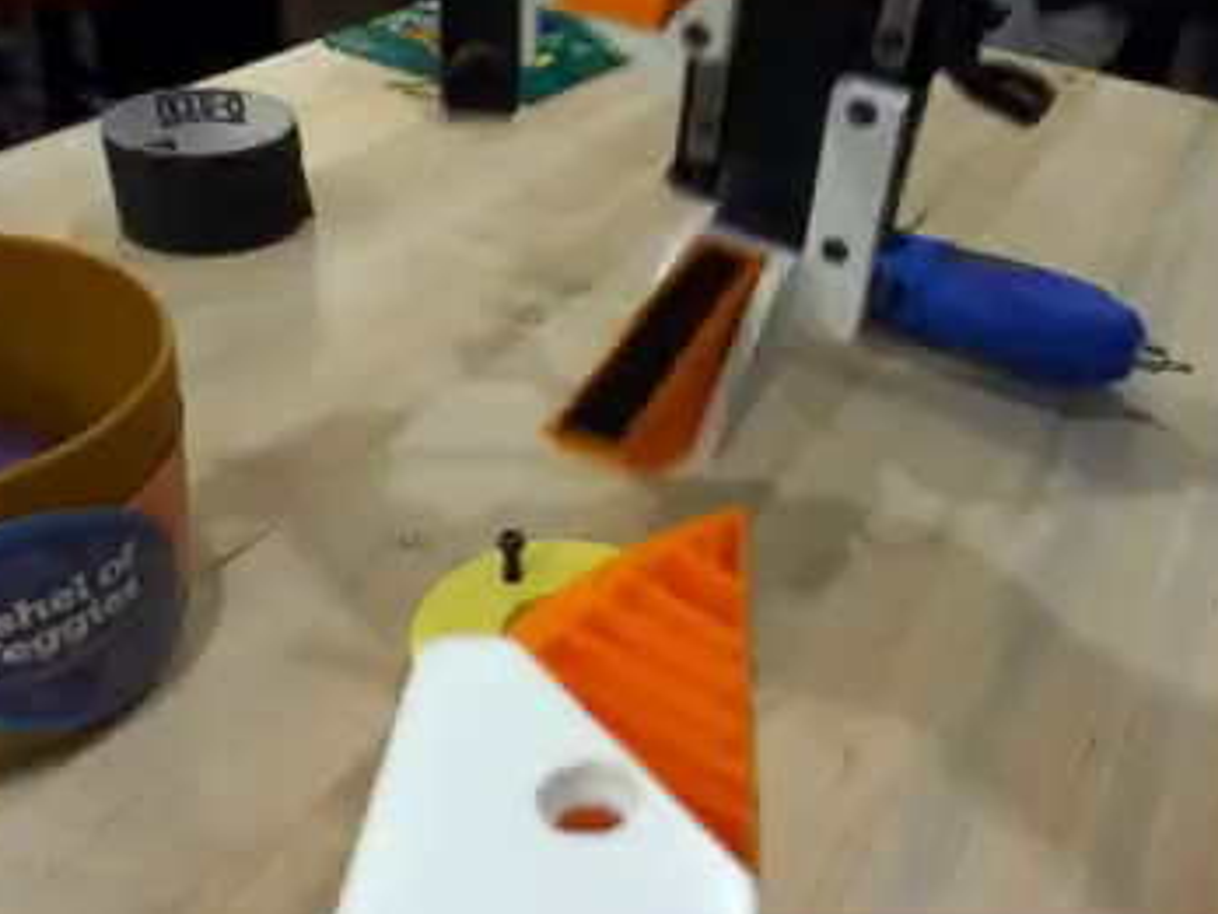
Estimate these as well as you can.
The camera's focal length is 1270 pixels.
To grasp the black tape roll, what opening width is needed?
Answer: About 8.3 cm.
